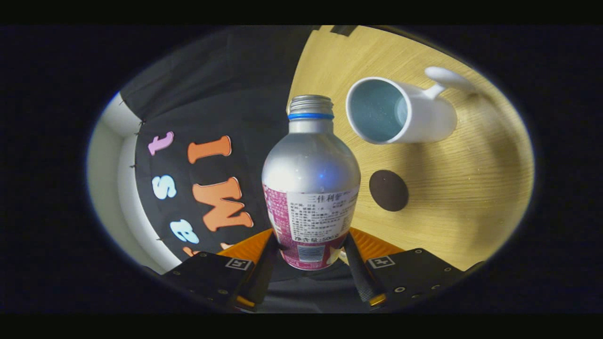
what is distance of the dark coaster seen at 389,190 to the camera It's about 7.7 inches away.
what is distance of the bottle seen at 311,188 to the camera It's about 3.1 inches away.
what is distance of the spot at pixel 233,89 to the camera It's about 20.2 inches away.
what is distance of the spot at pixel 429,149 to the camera It's about 4.6 inches away.
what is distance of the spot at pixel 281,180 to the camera It's about 3.2 inches away.
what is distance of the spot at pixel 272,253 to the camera It's about 4.2 inches away.
